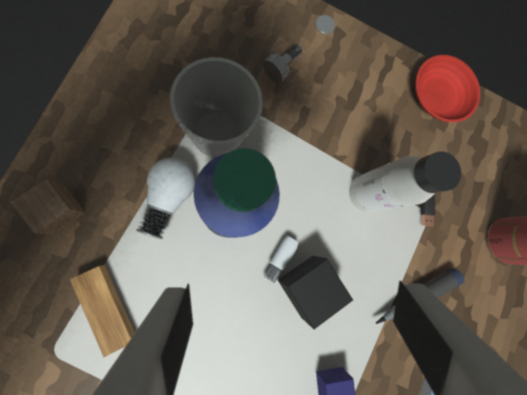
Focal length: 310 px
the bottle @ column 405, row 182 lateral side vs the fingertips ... right
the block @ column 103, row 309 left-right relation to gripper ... left
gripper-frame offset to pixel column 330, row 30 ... right 3 inches, then up 5 inches, then forward 13 inches
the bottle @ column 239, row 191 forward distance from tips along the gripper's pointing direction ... 2 inches
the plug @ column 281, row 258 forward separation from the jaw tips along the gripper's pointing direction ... 8 inches
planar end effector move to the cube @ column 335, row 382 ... right 2 inches, then down 8 inches
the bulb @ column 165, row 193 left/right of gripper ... left
